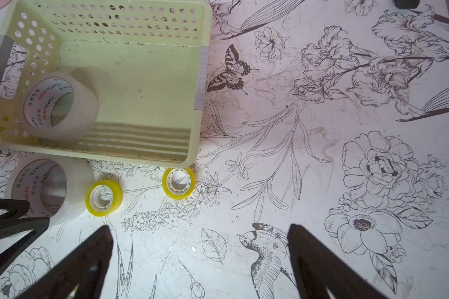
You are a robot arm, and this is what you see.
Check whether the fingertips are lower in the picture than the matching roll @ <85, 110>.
Yes
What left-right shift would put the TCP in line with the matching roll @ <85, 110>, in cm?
Left by 17.5 cm
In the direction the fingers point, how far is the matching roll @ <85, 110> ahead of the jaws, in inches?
7.8 in
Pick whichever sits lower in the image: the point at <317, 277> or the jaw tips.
The point at <317, 277>
